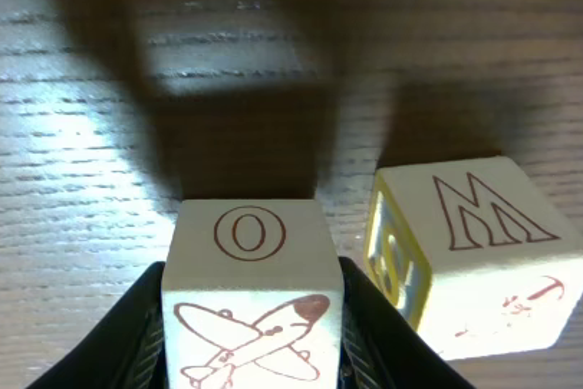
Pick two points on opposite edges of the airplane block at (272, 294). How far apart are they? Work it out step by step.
Physical size: about 3.0 cm
Opposite edges: (162, 294), (342, 294)
Apparent size = 342 - 162 = 180 px
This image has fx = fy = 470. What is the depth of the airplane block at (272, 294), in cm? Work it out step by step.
Distance from the camera = focal length * physical size / apparent size = 470 * 3.0 / 180 = 7.8 cm
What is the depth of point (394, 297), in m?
0.096
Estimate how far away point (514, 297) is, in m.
0.085
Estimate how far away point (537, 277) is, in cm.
8.2
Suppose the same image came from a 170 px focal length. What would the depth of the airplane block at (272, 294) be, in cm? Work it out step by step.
Distance from the camera = focal length * physical size / apparent size = 170 * 3.0 / 180 = 2.8 cm
